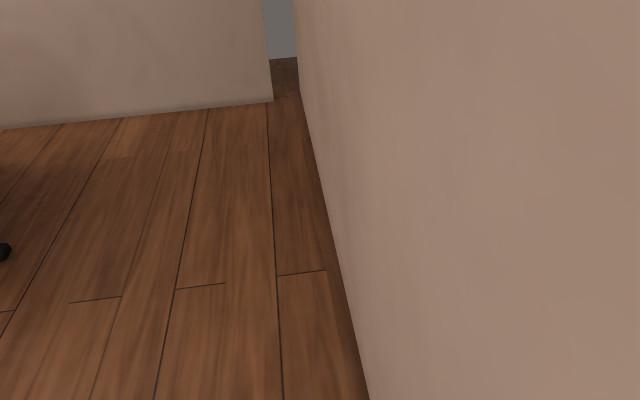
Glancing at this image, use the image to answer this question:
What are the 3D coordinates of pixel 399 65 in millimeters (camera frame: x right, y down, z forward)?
(74, -125, 407)

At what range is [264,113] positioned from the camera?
6.820 ft

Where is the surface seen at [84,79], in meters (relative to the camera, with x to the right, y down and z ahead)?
(-1.082, -0.554, 2.010)

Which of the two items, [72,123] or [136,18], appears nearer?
[136,18]

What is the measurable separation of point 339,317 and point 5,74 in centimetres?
189.4

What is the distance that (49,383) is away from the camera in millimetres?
989

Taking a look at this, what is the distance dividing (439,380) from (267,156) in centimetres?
143.0

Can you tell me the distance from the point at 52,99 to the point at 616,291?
2.377 meters

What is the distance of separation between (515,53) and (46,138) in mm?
2241

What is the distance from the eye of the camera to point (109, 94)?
2.064 metres

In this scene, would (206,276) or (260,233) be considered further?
(260,233)

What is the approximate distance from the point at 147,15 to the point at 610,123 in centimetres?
207.5

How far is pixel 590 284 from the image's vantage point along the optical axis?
17.6cm

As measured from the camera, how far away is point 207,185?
1607mm

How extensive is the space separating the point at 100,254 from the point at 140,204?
254 millimetres

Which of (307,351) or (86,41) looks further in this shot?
(86,41)

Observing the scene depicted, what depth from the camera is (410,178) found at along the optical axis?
41.6 cm

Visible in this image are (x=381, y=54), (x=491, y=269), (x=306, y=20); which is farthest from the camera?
(x=306, y=20)

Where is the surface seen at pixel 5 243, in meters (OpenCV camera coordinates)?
(-0.965, 0.133, 1.343)

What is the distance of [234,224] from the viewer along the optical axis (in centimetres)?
141.4

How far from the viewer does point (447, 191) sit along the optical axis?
1.057 feet

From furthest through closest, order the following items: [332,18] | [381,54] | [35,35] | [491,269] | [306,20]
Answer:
[35,35]
[306,20]
[332,18]
[381,54]
[491,269]

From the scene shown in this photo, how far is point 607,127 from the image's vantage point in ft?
0.513
